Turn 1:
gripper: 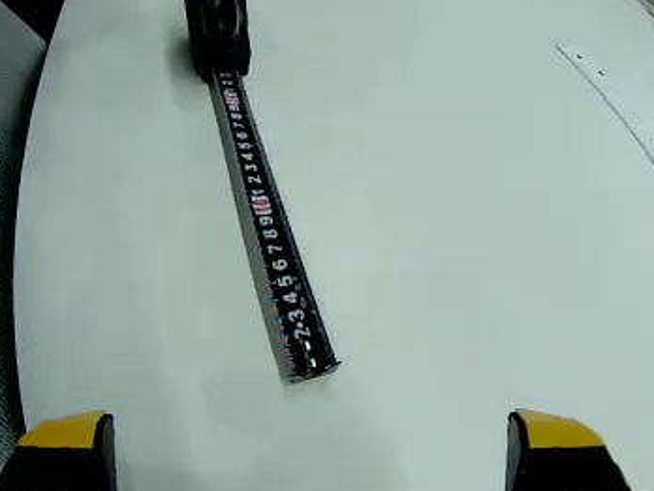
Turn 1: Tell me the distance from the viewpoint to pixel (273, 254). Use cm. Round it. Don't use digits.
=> twenty-two centimetres
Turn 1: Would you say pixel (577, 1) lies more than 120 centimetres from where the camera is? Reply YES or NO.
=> NO
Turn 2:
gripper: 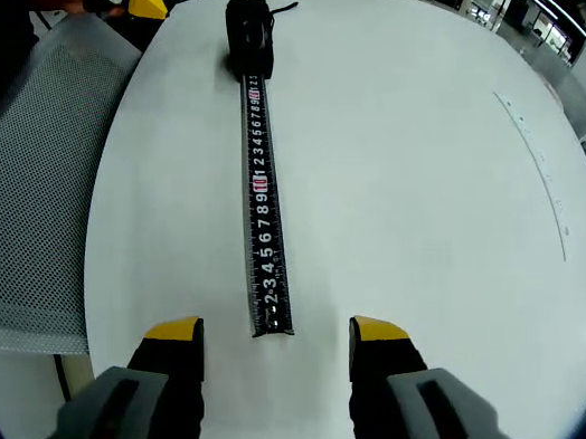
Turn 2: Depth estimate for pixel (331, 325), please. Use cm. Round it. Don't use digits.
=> fifteen centimetres
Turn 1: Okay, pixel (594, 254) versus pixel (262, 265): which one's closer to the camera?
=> pixel (262, 265)
